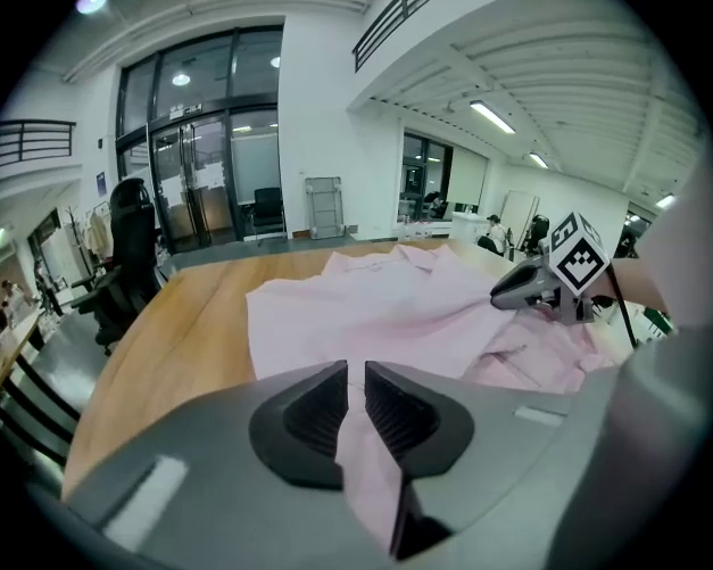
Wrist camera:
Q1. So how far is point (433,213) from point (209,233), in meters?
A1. About 5.469 meters apart.

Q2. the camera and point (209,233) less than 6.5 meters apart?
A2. yes

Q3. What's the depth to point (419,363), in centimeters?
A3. Roughly 16.8 centimeters.

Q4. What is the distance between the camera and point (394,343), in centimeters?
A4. Depth: 19.8 centimeters.

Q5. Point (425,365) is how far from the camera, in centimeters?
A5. Looks like 16.4 centimeters.

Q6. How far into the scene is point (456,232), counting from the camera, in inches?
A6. It's 144.0 inches away.

